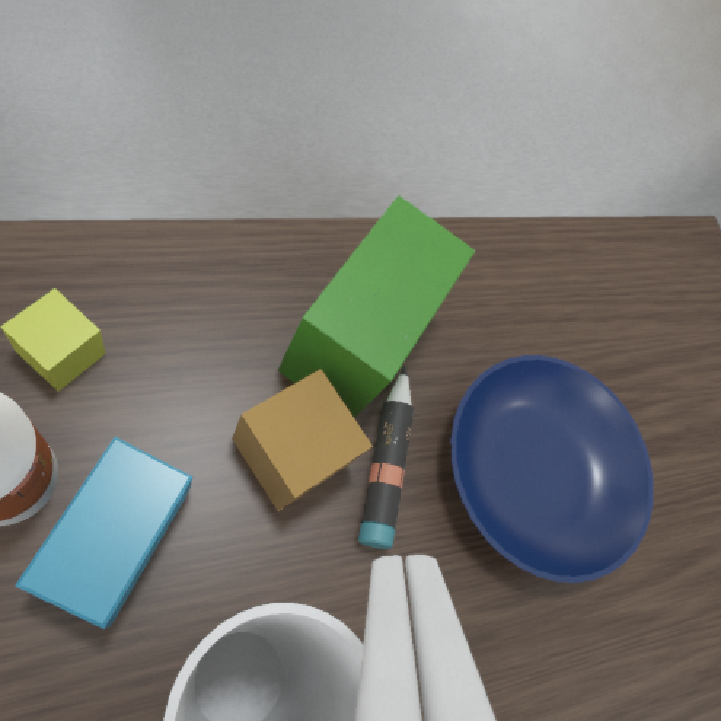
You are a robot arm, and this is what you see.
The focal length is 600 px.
Based on this photo, what's the distance between the marker at (388, 468) and the point at (635, 131)?
Options: 287.4 cm | 152.8 cm | 81.2 cm | 540.8 cm
152.8 cm
Guess how far the block at (107, 533) is from the lens.
Options: 24.7 cm | 93.1 cm | 47.9 cm
24.7 cm
Tell me how far into the scene the marker at (388, 468) sits, measured from the camera.
Options: 20.2 cm | 31.2 cm
31.2 cm
Work out how far the cube at (299, 439) is from the camera's viewpoint.
Options: 10.0 cm | 16.6 cm | 27.6 cm
27.6 cm
